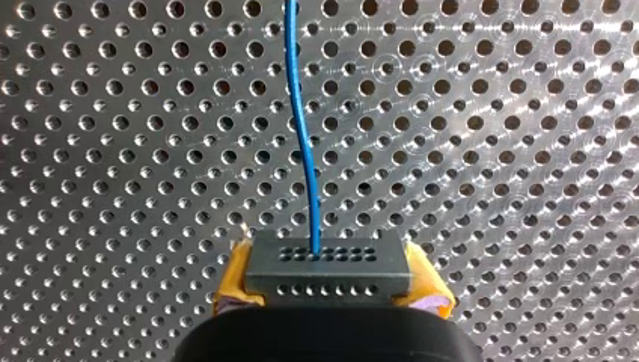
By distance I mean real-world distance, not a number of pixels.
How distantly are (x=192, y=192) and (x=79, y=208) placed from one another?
0.074 metres

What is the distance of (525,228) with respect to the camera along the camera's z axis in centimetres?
27.7

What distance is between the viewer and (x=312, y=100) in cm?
25.2

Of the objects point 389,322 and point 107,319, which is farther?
point 107,319

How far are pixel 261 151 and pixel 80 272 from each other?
15.1 cm

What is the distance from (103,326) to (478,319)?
0.852 feet

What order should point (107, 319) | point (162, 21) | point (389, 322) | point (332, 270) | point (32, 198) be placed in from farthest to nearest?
point (107, 319), point (32, 198), point (162, 21), point (332, 270), point (389, 322)

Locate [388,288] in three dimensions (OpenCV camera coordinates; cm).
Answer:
(1.6, 2.3, 11.1)

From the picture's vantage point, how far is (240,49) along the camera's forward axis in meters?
0.243

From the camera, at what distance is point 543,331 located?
1.009 feet

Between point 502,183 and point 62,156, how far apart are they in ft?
0.861

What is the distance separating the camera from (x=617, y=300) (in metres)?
0.295

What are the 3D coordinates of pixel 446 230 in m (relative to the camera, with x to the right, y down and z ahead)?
(0.077, 0.022, 0.280)

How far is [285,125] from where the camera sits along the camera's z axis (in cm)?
25.8

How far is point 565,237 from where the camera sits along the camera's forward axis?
279mm

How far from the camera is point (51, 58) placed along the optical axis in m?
0.249

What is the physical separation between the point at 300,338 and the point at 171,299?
25.7 cm

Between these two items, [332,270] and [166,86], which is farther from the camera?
[166,86]

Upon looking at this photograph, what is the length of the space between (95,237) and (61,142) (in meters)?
0.064

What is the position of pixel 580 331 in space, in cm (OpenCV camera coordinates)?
(17.4, 9.2, 30.6)

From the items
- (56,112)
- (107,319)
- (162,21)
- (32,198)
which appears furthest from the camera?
(107,319)

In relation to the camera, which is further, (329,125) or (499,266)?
(499,266)

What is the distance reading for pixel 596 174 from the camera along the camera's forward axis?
0.864 ft
